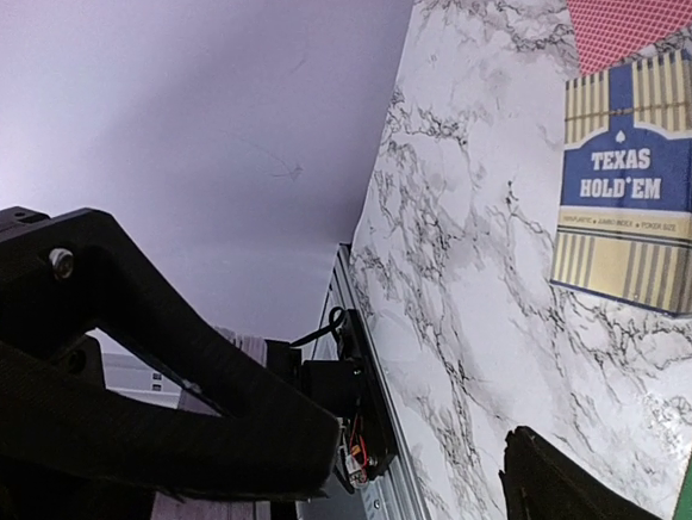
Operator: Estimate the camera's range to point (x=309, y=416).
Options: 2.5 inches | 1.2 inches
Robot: 2.5 inches
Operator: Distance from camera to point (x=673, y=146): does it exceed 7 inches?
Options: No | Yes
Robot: No
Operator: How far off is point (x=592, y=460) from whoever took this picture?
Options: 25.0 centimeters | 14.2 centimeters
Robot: 14.2 centimeters
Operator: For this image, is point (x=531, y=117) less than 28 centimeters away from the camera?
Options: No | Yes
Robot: Yes
